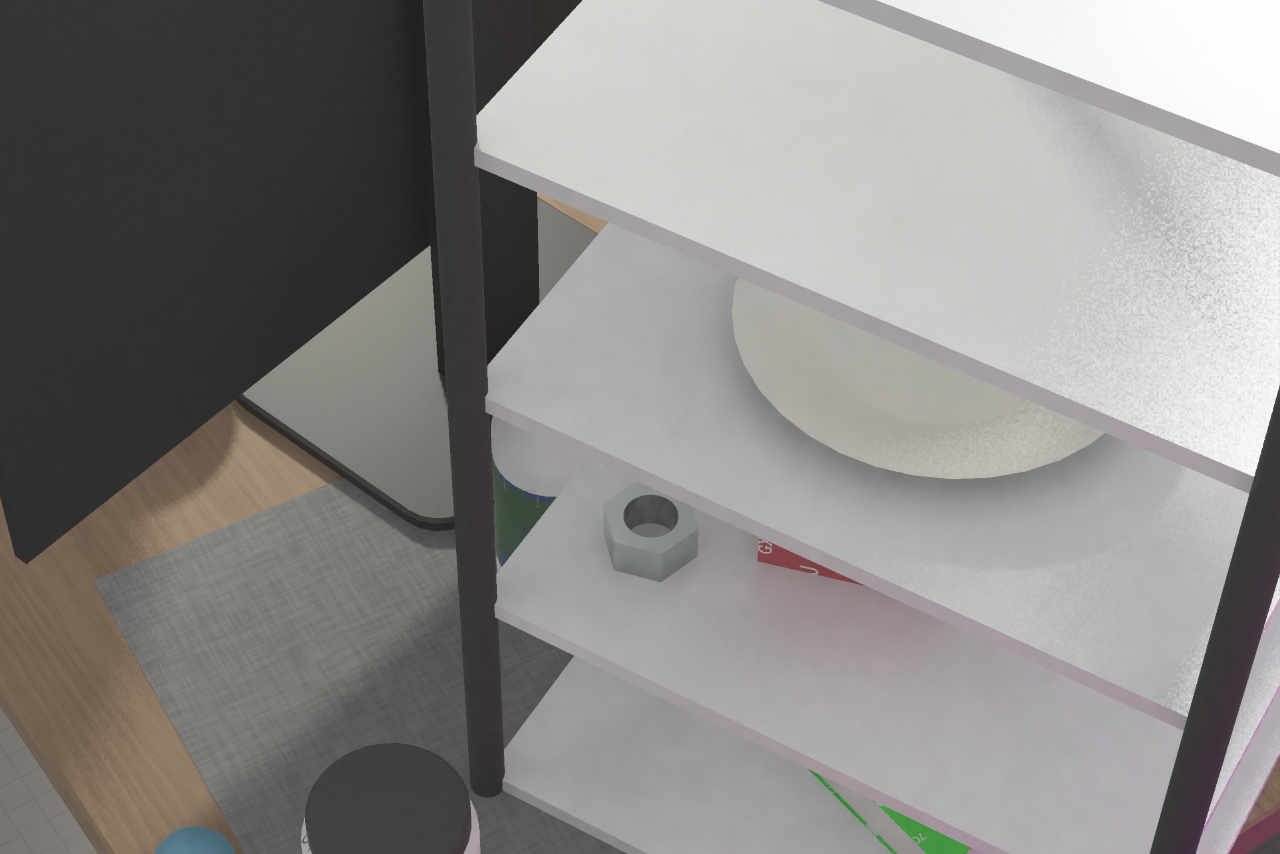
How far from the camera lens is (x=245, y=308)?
1.334 m

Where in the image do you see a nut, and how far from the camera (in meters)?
[648, 550], 1.229 meters

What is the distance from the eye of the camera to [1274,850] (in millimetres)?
2113

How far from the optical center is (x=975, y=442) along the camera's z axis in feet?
3.618

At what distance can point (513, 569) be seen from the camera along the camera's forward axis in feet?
4.091

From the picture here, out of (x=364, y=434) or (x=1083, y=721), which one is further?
(x=364, y=434)

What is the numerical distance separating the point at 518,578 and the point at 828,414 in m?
0.200

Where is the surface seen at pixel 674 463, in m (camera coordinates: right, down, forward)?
(0.014, 0.014, 1.108)

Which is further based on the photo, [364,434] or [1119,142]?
[364,434]

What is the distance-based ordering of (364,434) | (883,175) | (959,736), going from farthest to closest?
(364,434) → (959,736) → (883,175)

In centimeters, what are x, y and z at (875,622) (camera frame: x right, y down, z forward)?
(10.4, 8.6, 123.0)

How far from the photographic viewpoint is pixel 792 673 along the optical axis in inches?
47.69

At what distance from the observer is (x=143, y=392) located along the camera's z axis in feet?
4.274

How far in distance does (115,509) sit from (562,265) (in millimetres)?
286

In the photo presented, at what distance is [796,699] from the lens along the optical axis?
3.944ft

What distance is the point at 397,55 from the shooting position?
1.327 metres

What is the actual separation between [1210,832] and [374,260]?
495 mm

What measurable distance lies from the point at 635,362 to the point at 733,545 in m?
0.146
